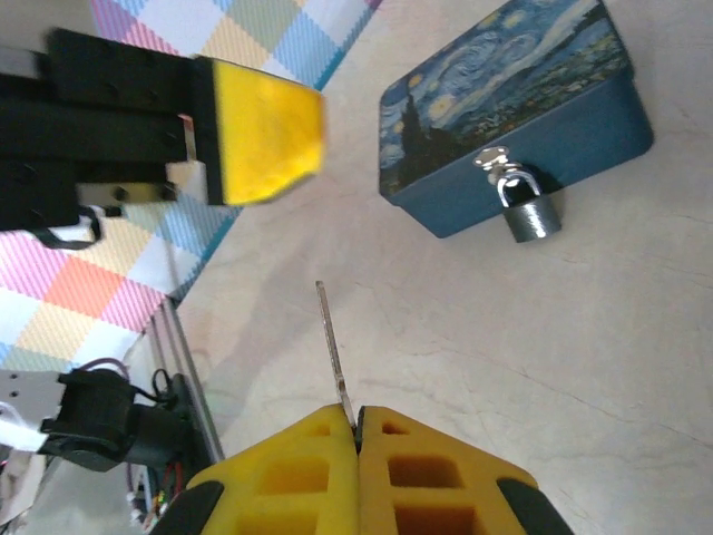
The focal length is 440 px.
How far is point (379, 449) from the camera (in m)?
0.071
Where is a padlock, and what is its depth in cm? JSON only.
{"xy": [531, 215], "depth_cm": 29.2}
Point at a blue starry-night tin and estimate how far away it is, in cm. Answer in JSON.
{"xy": [507, 100], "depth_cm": 28.0}
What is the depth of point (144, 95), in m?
0.172
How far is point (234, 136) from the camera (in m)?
0.176
